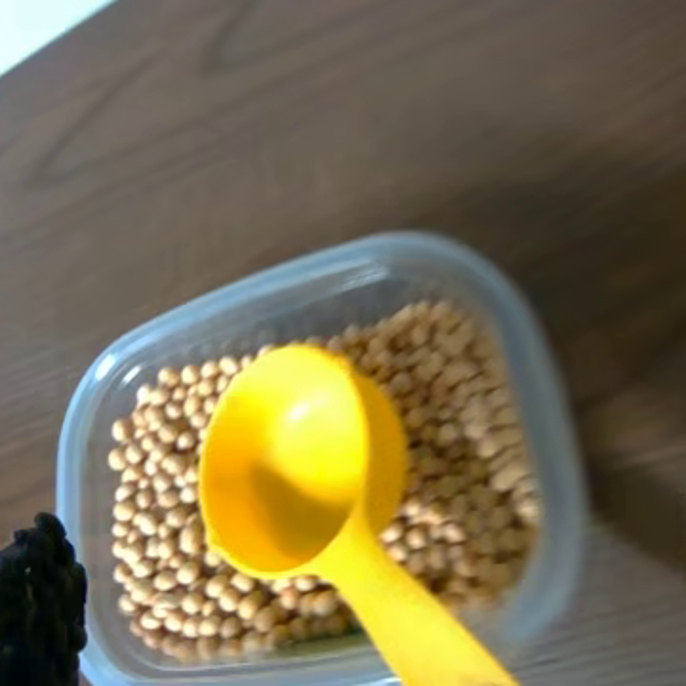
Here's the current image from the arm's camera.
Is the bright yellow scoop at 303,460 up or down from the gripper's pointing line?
down
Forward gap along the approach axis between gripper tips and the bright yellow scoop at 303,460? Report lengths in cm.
9.1
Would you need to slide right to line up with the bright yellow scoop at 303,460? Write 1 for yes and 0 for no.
0
